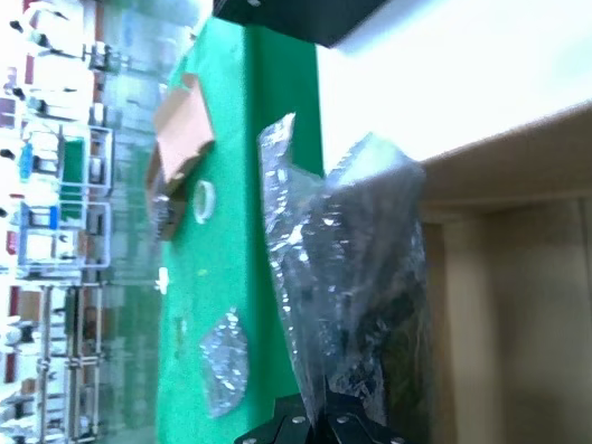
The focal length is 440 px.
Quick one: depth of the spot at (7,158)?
6.52 metres
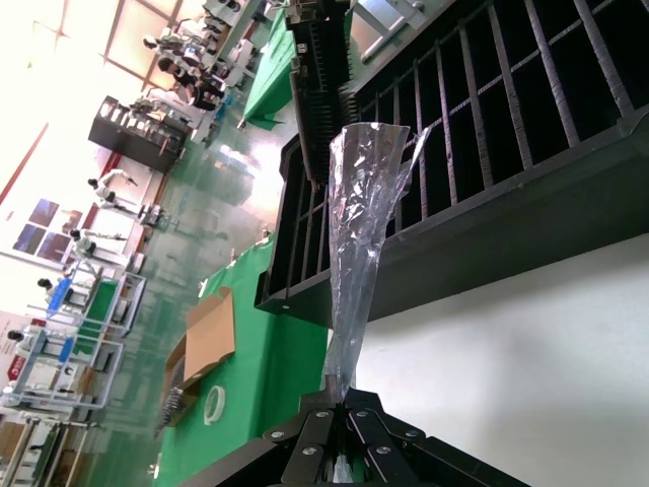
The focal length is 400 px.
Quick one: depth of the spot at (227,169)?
4.89 metres
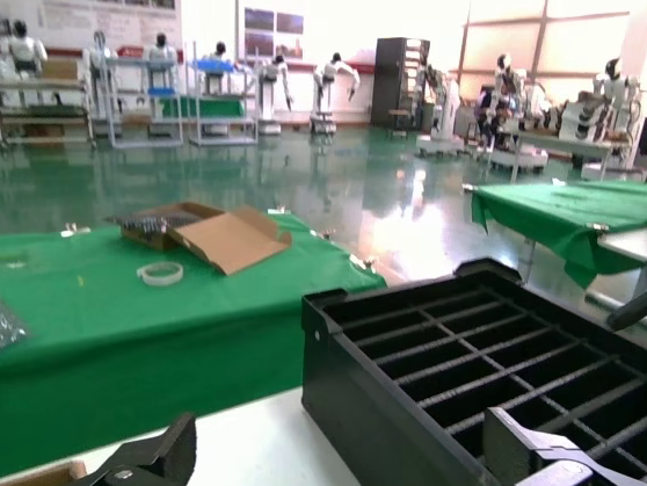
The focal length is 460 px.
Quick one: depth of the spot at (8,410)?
0.72 metres
